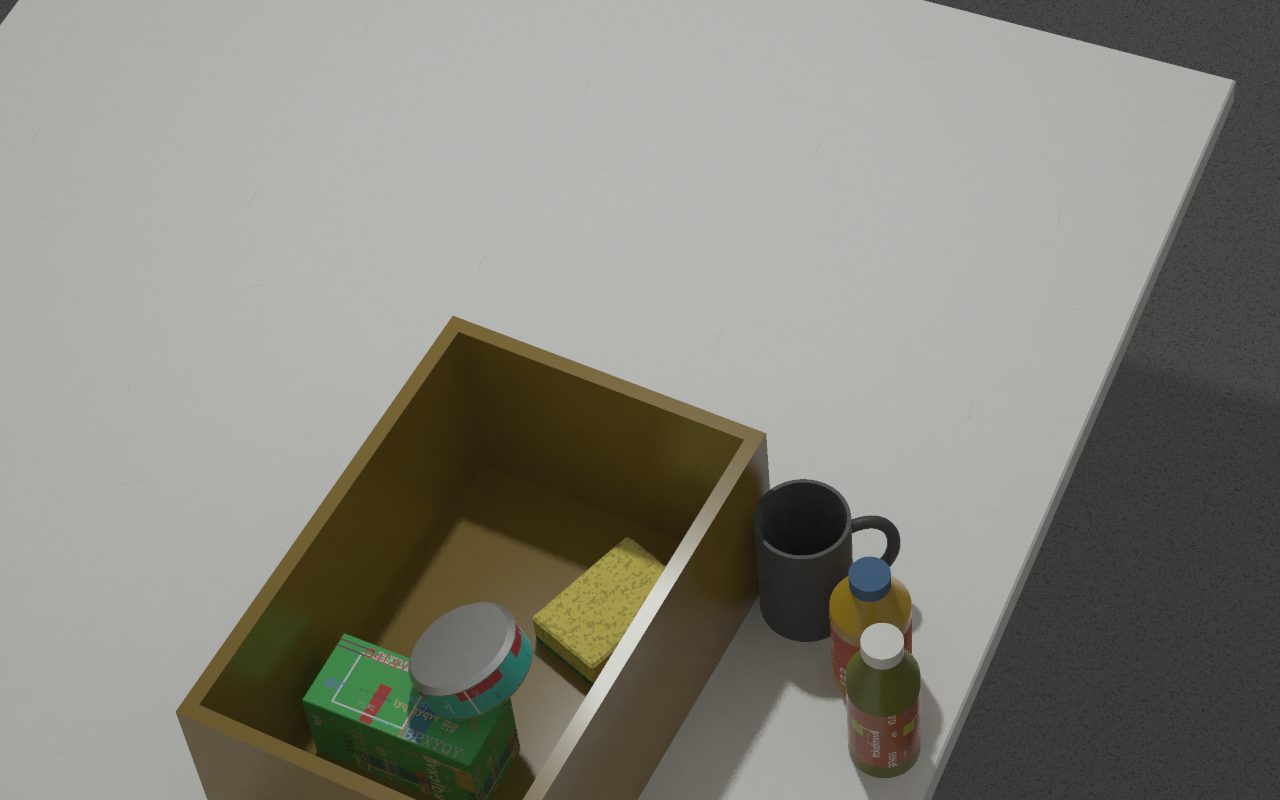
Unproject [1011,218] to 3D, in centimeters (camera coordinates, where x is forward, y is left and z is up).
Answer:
(256.3, -30.4, 14.9)

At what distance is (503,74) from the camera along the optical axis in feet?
8.87

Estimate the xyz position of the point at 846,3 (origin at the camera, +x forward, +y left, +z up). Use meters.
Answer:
(2.724, -0.180, 0.345)

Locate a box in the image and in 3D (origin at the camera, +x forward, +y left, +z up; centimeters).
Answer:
(402, 727), at (222.2, 16.9, -23.2)

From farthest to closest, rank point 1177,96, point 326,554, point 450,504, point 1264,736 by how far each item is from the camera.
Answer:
point 1264,736, point 1177,96, point 450,504, point 326,554

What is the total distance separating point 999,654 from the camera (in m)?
3.06

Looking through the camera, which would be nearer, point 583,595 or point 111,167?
point 583,595

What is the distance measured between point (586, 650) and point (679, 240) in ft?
1.39

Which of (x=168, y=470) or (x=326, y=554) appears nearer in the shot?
(x=326, y=554)

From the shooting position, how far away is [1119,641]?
3055mm

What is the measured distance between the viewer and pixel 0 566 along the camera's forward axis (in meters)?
2.42

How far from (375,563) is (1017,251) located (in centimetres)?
60.0

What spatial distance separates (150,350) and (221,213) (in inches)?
5.95

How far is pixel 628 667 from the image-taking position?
2.14 meters

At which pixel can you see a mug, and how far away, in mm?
[802, 533], 2334 mm

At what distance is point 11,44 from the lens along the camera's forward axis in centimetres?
276.8

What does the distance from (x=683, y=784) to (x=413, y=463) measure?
0.31 meters

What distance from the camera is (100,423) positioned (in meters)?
2.50

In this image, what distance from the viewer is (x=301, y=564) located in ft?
7.23
